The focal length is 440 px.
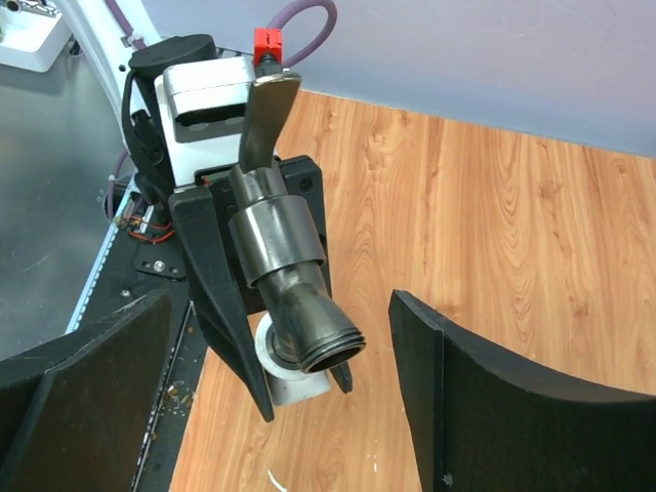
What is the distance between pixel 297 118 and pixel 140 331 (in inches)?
23.88

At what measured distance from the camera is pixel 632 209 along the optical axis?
27.09 inches

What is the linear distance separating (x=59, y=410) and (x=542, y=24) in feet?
2.333

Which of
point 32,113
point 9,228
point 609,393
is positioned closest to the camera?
point 609,393

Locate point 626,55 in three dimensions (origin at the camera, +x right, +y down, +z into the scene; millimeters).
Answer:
(413, -264, 635)

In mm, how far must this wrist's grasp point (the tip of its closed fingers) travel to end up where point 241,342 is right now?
87

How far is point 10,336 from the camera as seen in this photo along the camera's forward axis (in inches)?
19.01

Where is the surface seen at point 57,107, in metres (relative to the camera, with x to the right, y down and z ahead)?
(-0.408, -0.210, 0.633)

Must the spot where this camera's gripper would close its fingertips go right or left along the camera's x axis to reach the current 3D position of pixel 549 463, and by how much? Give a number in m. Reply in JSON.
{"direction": "right", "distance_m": 0.046}

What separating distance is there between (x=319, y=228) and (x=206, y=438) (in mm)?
341

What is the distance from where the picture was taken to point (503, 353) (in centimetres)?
9.6

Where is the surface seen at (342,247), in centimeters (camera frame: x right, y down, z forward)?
(1.9, 0.2, 59.4)

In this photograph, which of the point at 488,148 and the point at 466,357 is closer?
the point at 466,357

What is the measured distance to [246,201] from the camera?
15.0 centimetres

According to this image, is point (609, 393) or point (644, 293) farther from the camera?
point (644, 293)

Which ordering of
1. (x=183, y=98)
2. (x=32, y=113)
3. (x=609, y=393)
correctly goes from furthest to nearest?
(x=32, y=113) > (x=183, y=98) > (x=609, y=393)

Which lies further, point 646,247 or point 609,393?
point 646,247

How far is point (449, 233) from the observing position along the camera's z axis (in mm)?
626

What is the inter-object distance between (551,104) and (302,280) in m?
0.733

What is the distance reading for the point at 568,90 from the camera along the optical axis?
70.0 cm

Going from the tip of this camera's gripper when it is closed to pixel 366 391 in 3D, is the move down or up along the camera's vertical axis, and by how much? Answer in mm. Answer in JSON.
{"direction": "down", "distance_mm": 150}

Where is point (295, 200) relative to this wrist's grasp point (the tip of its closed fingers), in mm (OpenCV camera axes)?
(5, -34, 3)

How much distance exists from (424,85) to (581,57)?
219 mm

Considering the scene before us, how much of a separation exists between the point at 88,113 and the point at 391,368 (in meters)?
0.565

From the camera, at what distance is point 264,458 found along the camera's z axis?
18.55 inches

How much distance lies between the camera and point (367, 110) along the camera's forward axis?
70.6cm

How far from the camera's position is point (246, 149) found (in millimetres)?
143
